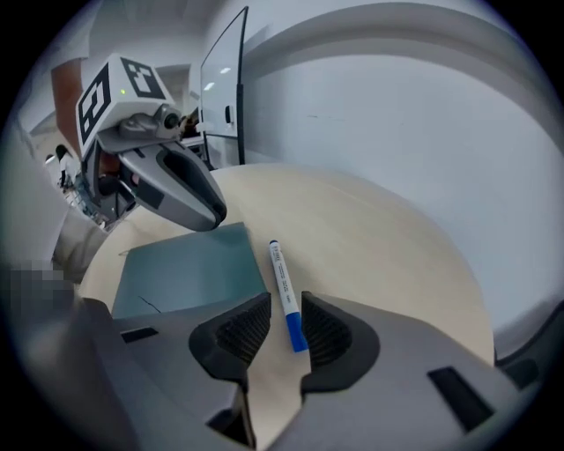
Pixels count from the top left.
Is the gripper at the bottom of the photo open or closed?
The gripper is open, with a gap between its fingertips.
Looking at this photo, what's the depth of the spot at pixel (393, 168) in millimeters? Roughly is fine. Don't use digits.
Four hundred sixty-seven millimetres.
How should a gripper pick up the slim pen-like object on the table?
Grasp it gently around its middle.
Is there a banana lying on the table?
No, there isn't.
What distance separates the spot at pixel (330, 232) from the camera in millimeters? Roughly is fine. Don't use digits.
Two hundred fifty-eight millimetres.
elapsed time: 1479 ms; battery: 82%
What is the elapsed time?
The elapsed time is 1479 ms.
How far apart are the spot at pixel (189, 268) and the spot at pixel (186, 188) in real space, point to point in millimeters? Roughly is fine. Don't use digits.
One hundred twenty millimetres.
